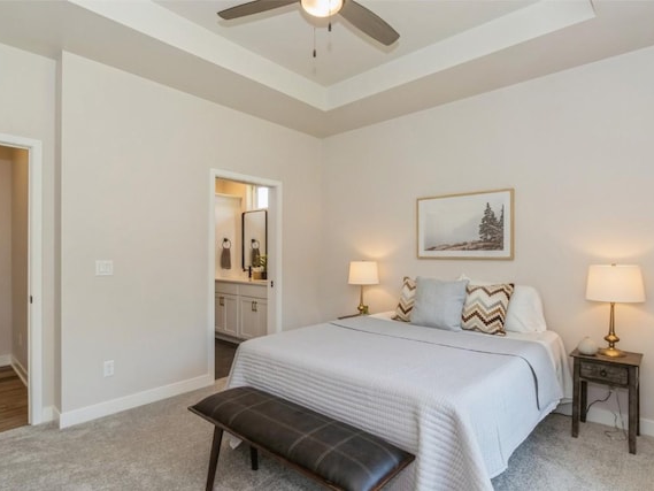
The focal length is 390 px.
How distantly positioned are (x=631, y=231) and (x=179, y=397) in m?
3.71

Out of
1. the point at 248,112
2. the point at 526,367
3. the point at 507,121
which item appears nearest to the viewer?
the point at 526,367

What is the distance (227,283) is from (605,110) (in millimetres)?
4297

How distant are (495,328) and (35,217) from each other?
3444mm

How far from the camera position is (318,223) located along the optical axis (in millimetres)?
4793

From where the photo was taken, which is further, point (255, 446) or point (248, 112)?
point (248, 112)

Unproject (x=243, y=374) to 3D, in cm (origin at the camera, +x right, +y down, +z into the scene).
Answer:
(-53, 80, 245)

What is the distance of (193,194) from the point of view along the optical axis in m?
3.55

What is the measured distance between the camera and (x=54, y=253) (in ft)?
9.39

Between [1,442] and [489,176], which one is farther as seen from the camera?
[489,176]

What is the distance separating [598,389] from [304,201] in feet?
10.6

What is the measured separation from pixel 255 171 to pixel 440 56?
2.04 m

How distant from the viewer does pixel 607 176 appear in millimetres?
2865

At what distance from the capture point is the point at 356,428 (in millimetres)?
1800

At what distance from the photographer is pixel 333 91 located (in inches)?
152

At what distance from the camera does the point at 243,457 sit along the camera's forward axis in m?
2.35

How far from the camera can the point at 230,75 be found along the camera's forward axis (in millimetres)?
3158

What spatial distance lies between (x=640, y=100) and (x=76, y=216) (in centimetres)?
409

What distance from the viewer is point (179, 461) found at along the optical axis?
2.30 m

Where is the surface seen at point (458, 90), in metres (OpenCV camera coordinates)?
(1.13, -1.34, 3.40)

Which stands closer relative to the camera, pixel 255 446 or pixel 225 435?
pixel 255 446

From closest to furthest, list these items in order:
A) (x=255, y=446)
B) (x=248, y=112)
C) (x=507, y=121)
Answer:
(x=255, y=446) < (x=507, y=121) < (x=248, y=112)

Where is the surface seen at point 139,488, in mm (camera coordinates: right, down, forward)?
(-976, 1262, 2040)
